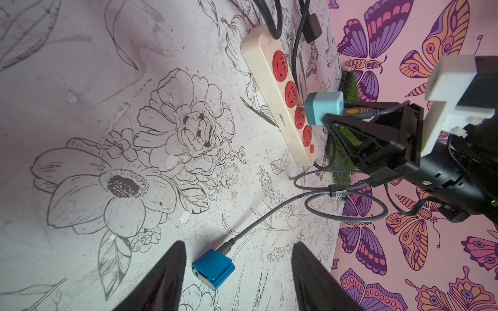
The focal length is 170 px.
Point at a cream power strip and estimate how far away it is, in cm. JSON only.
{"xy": [267, 61], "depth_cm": 21.3}
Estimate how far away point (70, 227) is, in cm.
11.7
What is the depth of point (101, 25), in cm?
12.0
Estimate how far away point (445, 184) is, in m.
0.211
